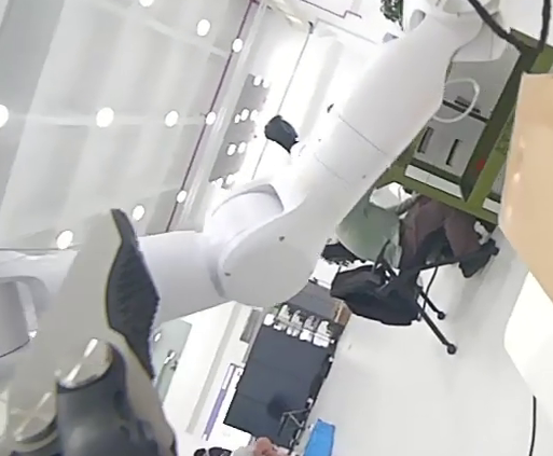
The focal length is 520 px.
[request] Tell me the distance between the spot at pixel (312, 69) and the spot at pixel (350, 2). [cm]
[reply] The spot at pixel (350, 2) lies at a distance from the spot at pixel (312, 69) of about 99.3 cm.
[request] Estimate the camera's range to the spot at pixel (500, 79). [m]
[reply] The distance between the lens and the spot at pixel (500, 79) is 1.796 m.
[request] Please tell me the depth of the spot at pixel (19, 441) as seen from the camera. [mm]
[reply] The z-distance from the camera to the spot at pixel (19, 441) is 87 mm.
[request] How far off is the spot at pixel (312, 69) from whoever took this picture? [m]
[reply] The camera sees the spot at pixel (312, 69) at a depth of 6.681 m.
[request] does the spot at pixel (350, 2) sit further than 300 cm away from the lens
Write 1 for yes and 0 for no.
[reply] 1
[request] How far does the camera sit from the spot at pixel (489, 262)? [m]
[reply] The camera is separated from the spot at pixel (489, 262) by 2.653 m.
